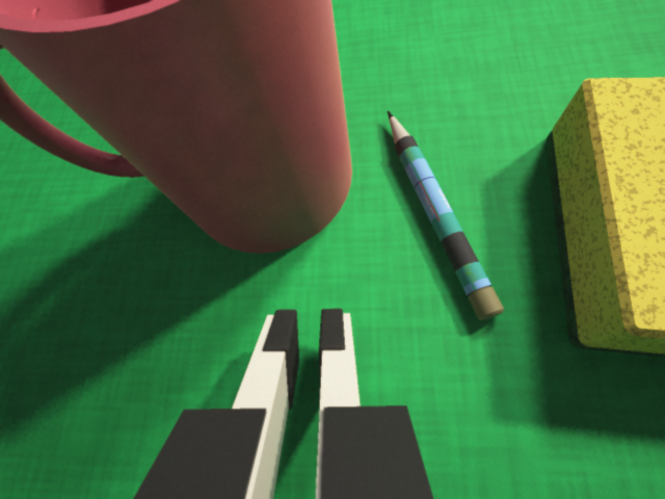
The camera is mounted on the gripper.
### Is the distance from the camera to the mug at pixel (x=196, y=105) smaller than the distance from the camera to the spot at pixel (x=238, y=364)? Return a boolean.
True

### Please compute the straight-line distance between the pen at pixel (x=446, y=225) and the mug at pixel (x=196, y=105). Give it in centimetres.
10.7 cm

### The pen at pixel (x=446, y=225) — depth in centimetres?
15.1 cm

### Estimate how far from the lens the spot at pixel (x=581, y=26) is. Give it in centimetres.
19.4 cm

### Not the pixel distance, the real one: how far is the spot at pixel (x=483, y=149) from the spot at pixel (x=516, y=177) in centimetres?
2.1 cm

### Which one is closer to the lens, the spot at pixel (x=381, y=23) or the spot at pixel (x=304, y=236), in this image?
The spot at pixel (x=304, y=236)

